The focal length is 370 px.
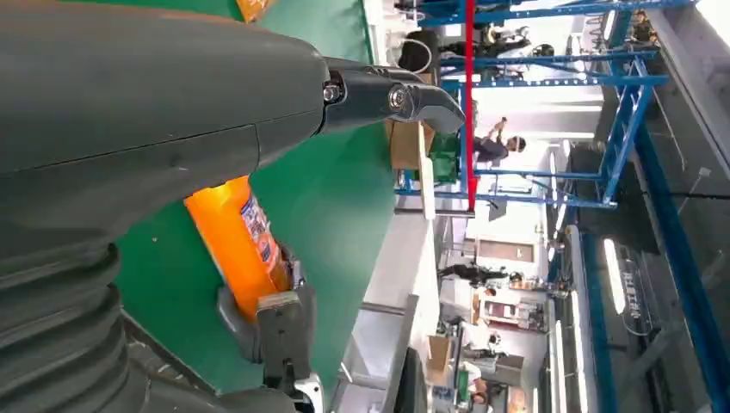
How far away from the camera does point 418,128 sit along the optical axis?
103.0 centimetres

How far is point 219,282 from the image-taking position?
0.494 m
